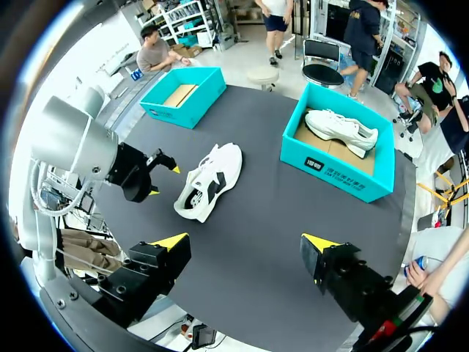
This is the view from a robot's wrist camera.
With x growing to the right, is centre_x minus the shoebox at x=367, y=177's x greater than zero?
Answer:
no
Suppose I rotate this shot 90° clockwise to make it portrait. Will the shoebox sit higher or lower in the frame than the white sneaker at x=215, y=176?
Answer:
lower
